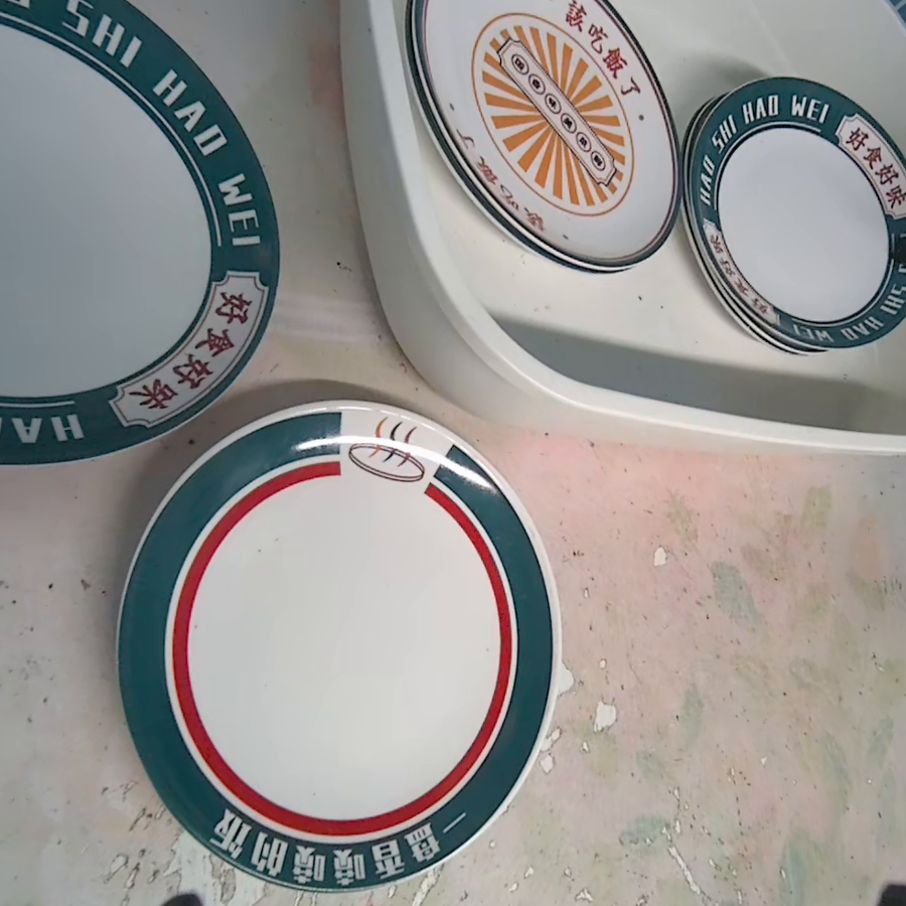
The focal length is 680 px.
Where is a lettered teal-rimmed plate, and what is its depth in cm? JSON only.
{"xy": [802, 192], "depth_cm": 45.5}
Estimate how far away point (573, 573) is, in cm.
35.8
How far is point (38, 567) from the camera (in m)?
0.230
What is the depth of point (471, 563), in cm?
31.9
